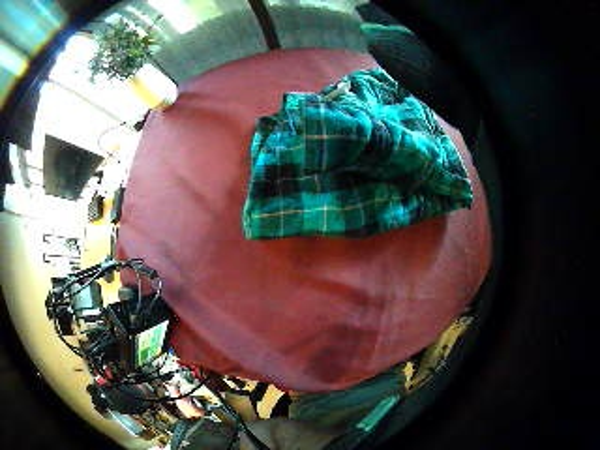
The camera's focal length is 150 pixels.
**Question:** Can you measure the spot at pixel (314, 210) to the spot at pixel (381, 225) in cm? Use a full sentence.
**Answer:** Measured in 3D, the distance from the spot at pixel (314, 210) to the spot at pixel (381, 225) is 7.2 cm.

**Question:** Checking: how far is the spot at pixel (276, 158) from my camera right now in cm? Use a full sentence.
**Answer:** Measured from the camera, the spot at pixel (276, 158) is 15.3 cm away.

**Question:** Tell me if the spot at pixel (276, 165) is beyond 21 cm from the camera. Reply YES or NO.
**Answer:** NO

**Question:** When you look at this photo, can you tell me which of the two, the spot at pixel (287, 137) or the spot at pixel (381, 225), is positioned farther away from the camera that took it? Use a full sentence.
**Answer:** Between the spot at pixel (287, 137) and the spot at pixel (381, 225), the greater distance from the camera belongs to the spot at pixel (287, 137).

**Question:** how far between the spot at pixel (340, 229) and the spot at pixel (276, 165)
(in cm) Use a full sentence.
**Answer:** As the crow flies, the spot at pixel (340, 229) to the spot at pixel (276, 165) is 9.4 cm.

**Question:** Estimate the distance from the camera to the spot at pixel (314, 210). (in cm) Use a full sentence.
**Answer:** Relative to the camera, the spot at pixel (314, 210) sits at a depth of 13.3 cm.

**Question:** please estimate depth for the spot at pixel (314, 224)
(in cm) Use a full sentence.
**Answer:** Relative to the camera, the spot at pixel (314, 224) sits at a depth of 13.3 cm.

